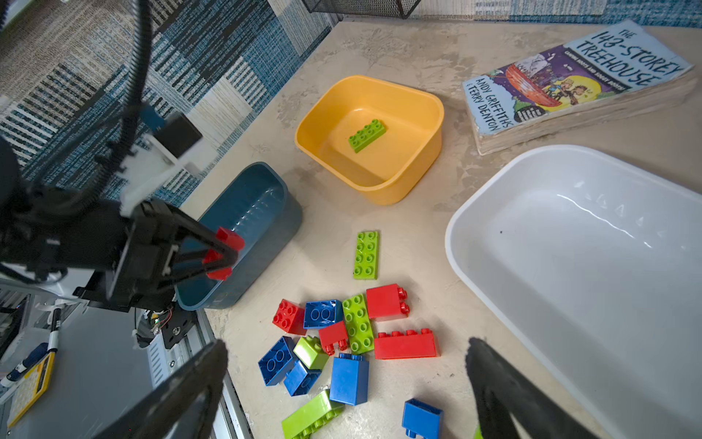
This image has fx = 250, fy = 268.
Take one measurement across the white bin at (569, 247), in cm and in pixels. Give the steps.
Real size ≈ 20.0 cm
Edge pixels: (573, 145), (573, 396)
Size in the image = 396 - 145 = 251 px
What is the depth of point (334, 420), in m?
0.286
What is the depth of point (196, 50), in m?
0.607
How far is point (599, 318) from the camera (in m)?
0.228
